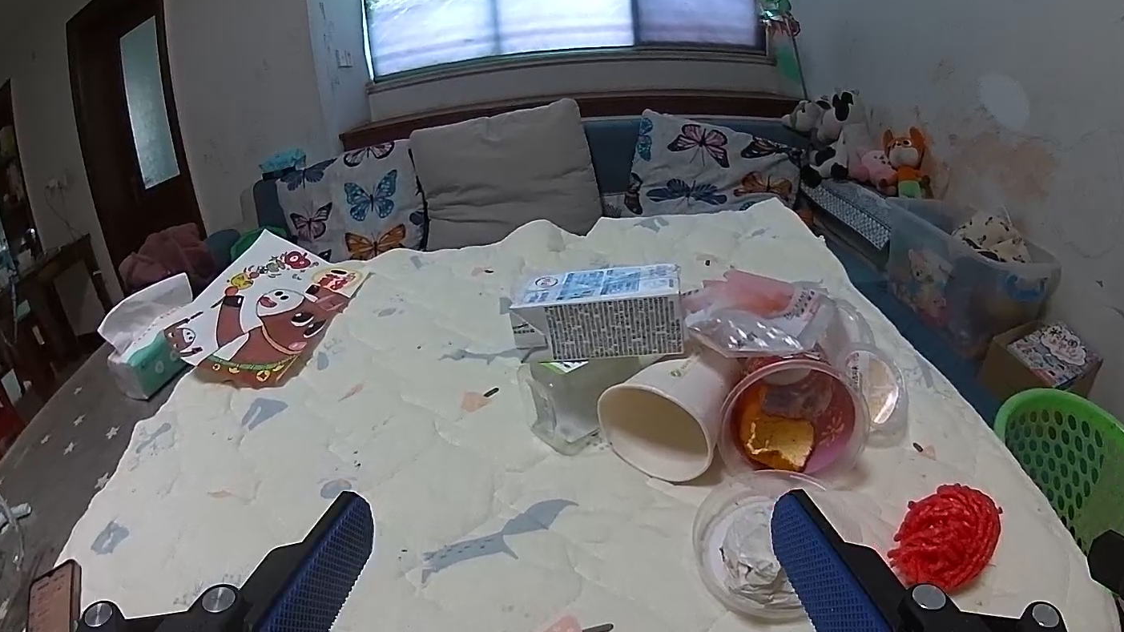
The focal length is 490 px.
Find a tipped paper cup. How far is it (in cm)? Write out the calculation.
Position in the image: (655, 417)
Opposite edges: (605, 391), (721, 426)
Size in pixels = √((721 - 605)² + (426 - 391)²) = 121 px
Actual size ≈ 7.1 cm
Distance from the camera = focal length × actual size / size in pixels = 490 × 7.1 / 121 = 28.8 cm
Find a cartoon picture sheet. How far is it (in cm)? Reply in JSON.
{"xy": [271, 314], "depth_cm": 50.2}
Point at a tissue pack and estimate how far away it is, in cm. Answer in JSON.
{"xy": [144, 335], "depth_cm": 43.3}
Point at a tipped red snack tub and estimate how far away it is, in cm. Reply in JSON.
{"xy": [795, 417], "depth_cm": 29.2}
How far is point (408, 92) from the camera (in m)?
2.098
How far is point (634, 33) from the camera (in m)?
2.054
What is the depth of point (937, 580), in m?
0.175
